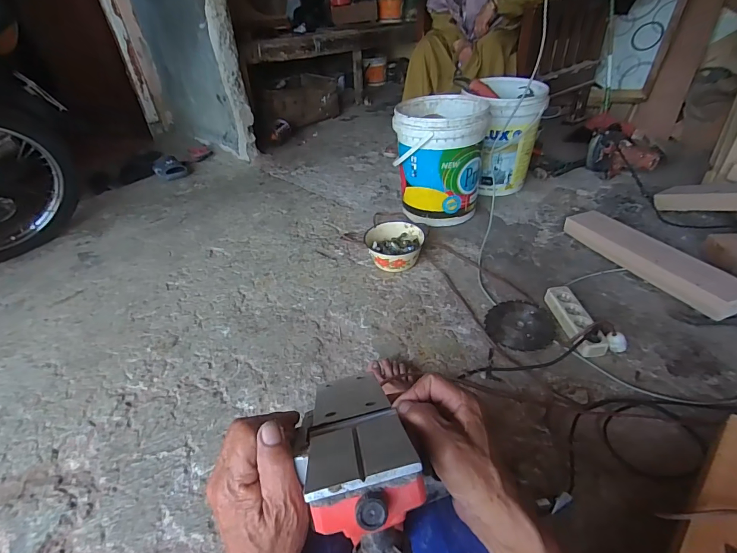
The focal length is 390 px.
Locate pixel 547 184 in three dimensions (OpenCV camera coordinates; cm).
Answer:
(71.8, -37.0, 156.2)

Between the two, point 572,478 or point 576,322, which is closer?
point 572,478

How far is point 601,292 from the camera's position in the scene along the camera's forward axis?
104.5 centimetres

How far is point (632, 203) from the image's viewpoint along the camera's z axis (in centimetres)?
139.1

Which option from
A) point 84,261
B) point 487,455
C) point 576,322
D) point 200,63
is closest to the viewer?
point 487,455

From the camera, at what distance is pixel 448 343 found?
0.96 m

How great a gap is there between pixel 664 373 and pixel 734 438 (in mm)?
199

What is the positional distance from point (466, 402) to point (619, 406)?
25.27 inches

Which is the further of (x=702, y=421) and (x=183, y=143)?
(x=183, y=143)

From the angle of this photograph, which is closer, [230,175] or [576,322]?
[576,322]

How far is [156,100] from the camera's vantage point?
225.7cm

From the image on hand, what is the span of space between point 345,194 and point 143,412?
3.513ft

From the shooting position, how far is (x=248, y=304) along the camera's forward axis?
1133mm

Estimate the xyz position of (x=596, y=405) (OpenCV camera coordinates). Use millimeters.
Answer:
(465, 263, 794)

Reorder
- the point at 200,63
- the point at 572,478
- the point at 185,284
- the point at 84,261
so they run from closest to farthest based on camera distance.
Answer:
the point at 572,478
the point at 185,284
the point at 84,261
the point at 200,63

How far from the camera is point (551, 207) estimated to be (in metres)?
1.41

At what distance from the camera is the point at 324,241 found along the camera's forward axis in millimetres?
1353

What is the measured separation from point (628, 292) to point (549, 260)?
227 mm

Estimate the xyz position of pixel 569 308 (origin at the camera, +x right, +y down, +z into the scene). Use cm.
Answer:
(49.1, 7.9, 95.5)

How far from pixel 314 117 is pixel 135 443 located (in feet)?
6.55

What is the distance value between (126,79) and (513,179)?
217.6 cm

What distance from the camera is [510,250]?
123.2 centimetres

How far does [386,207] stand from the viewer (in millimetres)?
1498
